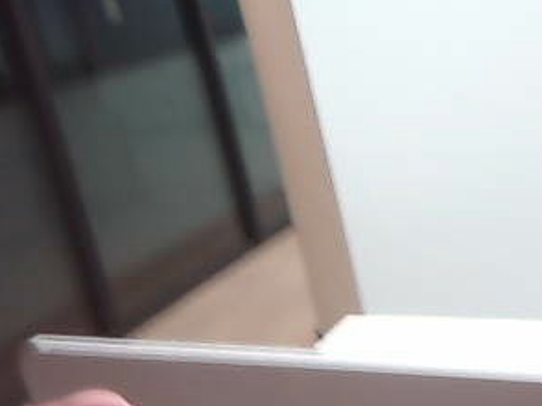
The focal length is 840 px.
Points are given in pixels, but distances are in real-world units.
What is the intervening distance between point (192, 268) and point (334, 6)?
231.4 cm

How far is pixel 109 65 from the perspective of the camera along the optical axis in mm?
3877

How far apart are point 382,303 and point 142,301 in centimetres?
190.6

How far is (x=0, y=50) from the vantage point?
137.65 inches

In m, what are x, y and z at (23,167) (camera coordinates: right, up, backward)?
(-0.961, 0.148, -3.507)

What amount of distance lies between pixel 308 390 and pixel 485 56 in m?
1.601

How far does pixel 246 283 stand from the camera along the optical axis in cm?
400.7

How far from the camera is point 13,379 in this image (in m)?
3.450

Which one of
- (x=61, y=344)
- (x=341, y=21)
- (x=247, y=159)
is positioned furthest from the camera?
(x=247, y=159)

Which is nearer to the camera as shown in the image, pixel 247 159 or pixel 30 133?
pixel 30 133

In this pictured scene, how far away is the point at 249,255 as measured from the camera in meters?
4.412

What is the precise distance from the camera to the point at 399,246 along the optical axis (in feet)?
7.247

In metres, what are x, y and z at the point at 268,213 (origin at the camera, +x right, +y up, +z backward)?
(-0.013, -0.054, -4.567)

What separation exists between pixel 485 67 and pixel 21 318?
84.84 inches

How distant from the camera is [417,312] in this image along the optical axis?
2.256 m

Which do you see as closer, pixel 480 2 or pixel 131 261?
pixel 480 2

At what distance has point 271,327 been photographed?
339.5 cm

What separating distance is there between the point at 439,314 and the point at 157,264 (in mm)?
2016

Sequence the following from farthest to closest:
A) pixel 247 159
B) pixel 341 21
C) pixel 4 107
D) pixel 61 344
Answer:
pixel 247 159 → pixel 4 107 → pixel 341 21 → pixel 61 344

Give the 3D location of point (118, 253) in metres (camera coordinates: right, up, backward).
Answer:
(-0.654, -0.216, -3.857)

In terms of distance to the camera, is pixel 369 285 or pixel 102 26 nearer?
pixel 369 285

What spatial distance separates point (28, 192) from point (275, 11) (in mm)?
1668

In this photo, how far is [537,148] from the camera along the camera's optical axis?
220.9cm
